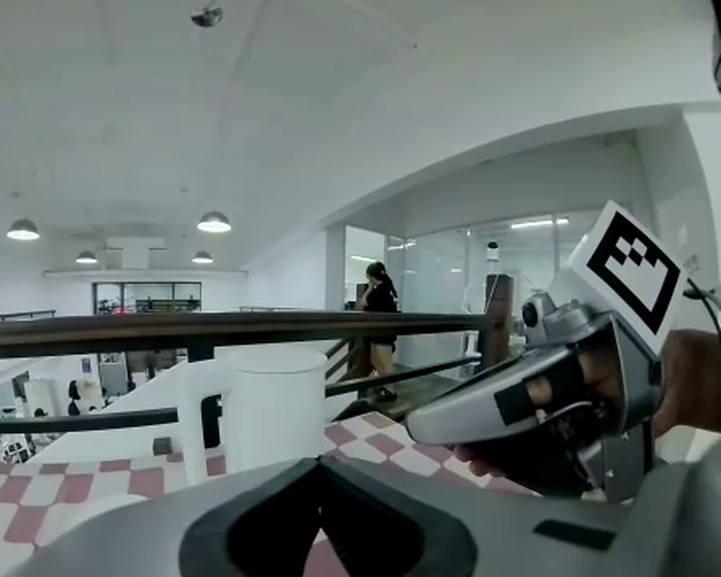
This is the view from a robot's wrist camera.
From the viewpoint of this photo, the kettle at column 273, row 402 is 0.23 m away.
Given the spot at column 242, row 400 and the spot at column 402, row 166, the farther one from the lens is the spot at column 402, row 166.
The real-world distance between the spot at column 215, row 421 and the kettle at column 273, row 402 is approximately 0.38 m.
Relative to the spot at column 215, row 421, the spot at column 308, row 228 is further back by 3.00 m.
